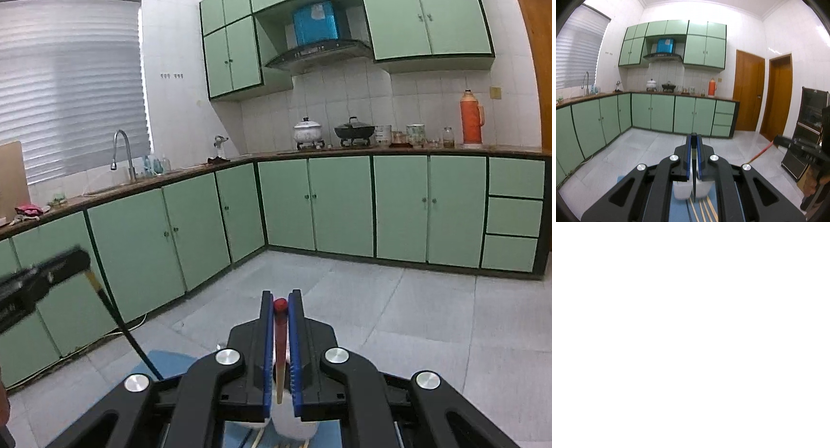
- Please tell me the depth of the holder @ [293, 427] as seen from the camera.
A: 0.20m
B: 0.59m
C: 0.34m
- C
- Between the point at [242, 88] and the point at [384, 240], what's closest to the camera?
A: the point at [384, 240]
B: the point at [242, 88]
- A
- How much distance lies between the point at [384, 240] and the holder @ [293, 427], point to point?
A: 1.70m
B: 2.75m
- A
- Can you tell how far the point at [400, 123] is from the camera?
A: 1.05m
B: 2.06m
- B
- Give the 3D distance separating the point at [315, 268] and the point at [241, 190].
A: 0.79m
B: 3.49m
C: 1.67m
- A
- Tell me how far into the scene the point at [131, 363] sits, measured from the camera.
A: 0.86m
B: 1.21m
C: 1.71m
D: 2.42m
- B
